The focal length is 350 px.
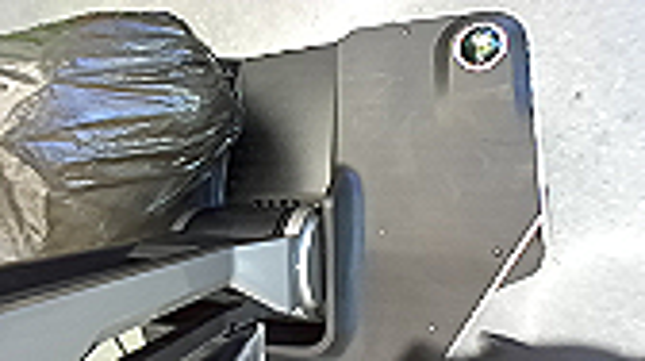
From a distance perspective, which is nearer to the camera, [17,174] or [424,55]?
[17,174]

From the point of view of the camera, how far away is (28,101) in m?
0.314

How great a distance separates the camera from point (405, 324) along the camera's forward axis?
37.5 cm

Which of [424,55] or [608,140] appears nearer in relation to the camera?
[424,55]

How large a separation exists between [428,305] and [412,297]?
17 millimetres

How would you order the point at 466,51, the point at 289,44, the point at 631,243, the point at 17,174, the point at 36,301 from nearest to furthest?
the point at 36,301
the point at 17,174
the point at 466,51
the point at 631,243
the point at 289,44

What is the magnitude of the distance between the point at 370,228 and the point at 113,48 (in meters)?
0.317

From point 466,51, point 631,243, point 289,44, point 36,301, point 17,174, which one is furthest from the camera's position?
point 289,44

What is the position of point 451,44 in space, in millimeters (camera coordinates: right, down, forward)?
(145, -153, 388)

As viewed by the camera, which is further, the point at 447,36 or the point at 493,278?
the point at 447,36

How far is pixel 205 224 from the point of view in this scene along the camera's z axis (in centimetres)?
37.4

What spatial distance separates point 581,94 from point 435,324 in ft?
1.585

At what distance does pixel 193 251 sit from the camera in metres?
0.245

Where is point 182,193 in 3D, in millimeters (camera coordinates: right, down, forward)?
(-154, 15, 383)

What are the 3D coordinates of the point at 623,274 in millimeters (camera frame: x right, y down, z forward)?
(491, 153, 561)

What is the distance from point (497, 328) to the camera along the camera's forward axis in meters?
0.630

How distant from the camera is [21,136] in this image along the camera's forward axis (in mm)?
313

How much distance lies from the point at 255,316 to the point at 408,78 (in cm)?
30.4

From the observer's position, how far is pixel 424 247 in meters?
0.379

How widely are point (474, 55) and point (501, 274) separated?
23.6 cm

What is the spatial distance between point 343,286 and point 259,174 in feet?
0.590

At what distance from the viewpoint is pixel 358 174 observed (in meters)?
0.405

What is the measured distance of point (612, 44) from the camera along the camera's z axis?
0.564m
